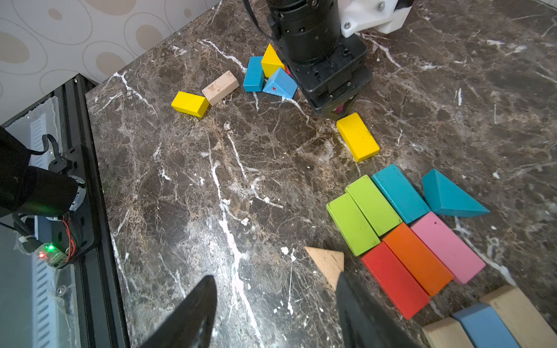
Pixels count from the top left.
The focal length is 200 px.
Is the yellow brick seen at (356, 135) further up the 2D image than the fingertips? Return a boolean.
True

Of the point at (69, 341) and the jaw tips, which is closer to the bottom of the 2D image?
The point at (69, 341)

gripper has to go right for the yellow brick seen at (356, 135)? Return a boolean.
True

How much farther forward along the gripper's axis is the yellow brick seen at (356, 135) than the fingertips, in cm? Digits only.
18.5

